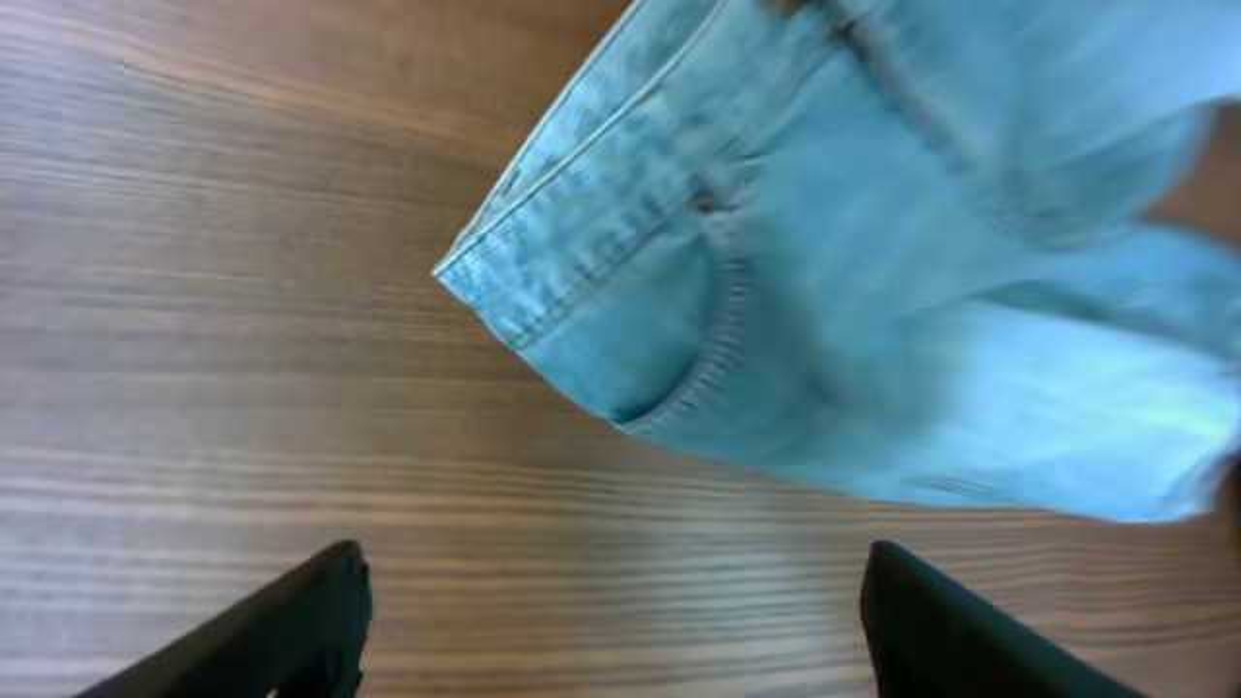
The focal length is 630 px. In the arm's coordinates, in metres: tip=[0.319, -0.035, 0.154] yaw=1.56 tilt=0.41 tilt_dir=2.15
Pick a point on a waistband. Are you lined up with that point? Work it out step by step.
Waistband: at (536, 251)
Where the gripper would land: (476, 342)
Gap right in the image ≈ 0.024 m
Gap up in the image ≈ 0.035 m
Image right, in the arm's axes = (cos(yaw), sin(yaw)) = (cos(1.56), sin(1.56)) = (0.011, 1.000)
Image up, in the arm's axes = (-sin(yaw), cos(yaw)) = (-1.000, 0.011)
Move = gap right × image right + gap up × image up = 0.024 × (0.011, 1.000) + 0.035 × (-1.000, 0.011) = (-0.035, 0.024) m
Goal = tip + move = (0.319, -0.035) + (-0.035, 0.024) = (0.284, -0.011) m
Length of the move = √((-0.035)² + 0.024²) = 0.042 m
Lined up (within 0.02 m)? 0.042 ≥ 0.02, so no
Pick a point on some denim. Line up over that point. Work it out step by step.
Denim: at (807, 253)
Where the gripper would land: (476, 342)
Gap right in the image ≈ 0.147 m
Gap up in the image ≈ 0.034 m
Image right, in the arm's axes = (cos(yaw), sin(yaw)) = (cos(1.56), sin(1.56)) = (0.011, 1.000)
Image up, in the arm's axes = (-sin(yaw), cos(yaw)) = (-1.000, 0.011)
Move = gap right × image right + gap up × image up = 0.147 × (0.011, 1.000) + 0.034 × (-1.000, 0.011) = (-0.032, 0.147) m
Goal = tip + move = (0.319, -0.035) + (-0.032, 0.147) = (0.287, 0.112) m
Length of the move = √((-0.032)² + 0.147²) = 0.150 m
Lined up before moving (within 0.02 m)? 0.150 ≥ 0.02, so no
